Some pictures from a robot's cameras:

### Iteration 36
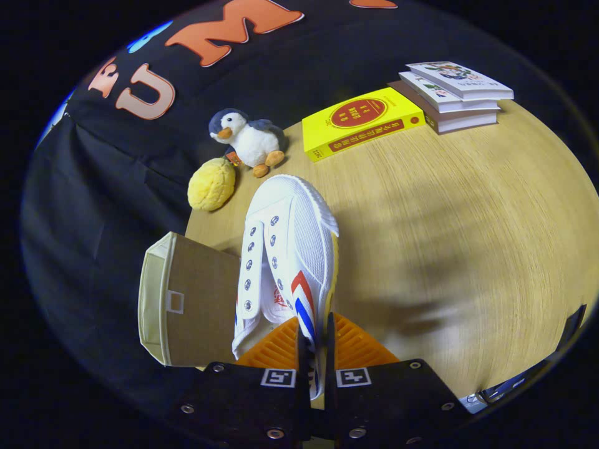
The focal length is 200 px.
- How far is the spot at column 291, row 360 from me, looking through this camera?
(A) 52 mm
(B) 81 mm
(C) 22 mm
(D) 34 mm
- (B) 81 mm

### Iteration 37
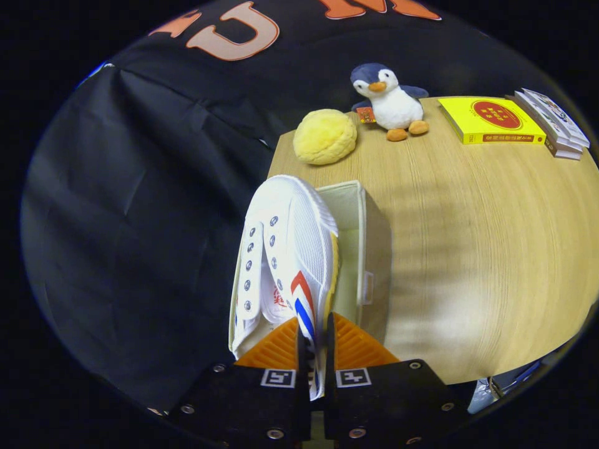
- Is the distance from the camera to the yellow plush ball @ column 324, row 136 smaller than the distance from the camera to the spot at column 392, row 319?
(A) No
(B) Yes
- (A) No
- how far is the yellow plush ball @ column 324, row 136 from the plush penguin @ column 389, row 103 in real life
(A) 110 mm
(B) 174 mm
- (B) 174 mm
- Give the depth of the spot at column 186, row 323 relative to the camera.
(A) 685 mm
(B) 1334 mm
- (A) 685 mm
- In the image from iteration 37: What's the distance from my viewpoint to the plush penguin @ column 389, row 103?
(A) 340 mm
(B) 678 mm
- (A) 340 mm

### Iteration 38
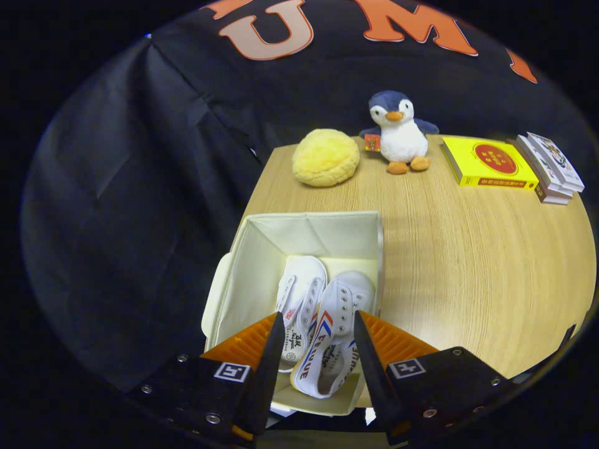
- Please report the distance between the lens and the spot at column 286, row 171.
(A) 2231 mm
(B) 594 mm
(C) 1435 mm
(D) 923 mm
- (B) 594 mm
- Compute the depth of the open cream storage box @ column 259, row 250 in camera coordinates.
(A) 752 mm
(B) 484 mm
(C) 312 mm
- (C) 312 mm
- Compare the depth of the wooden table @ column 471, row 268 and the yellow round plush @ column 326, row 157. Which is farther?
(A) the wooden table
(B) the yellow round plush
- (B) the yellow round plush

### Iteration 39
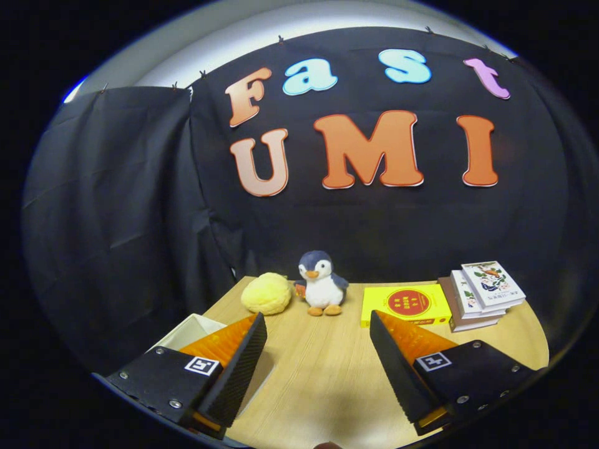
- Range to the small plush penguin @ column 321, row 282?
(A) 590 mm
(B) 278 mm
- (A) 590 mm
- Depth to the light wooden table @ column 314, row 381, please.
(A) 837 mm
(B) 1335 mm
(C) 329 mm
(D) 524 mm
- (C) 329 mm
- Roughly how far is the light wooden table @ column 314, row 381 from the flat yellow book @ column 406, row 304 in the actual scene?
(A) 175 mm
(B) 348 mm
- (B) 348 mm
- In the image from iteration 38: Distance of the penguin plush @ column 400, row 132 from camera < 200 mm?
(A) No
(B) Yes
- (A) No

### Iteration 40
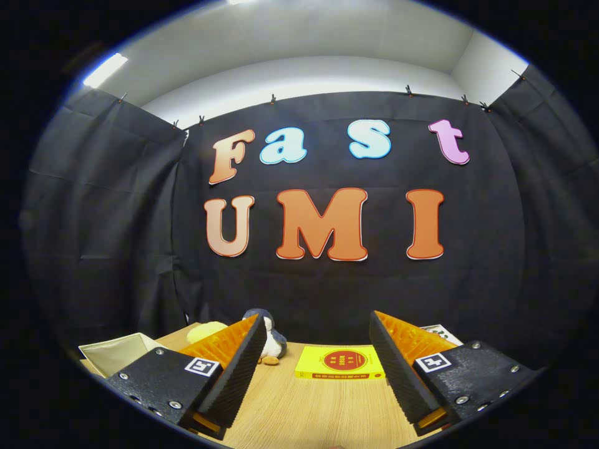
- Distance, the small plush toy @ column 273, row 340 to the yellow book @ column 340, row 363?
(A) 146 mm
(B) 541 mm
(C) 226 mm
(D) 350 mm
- (C) 226 mm
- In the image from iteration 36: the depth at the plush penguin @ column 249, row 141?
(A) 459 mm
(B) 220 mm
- (A) 459 mm
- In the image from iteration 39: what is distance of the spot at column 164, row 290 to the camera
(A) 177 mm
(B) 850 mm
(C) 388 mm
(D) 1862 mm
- (B) 850 mm
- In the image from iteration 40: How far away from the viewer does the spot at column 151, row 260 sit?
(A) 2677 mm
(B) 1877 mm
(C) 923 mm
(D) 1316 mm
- (C) 923 mm
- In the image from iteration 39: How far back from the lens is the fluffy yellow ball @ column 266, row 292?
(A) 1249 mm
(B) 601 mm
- (B) 601 mm
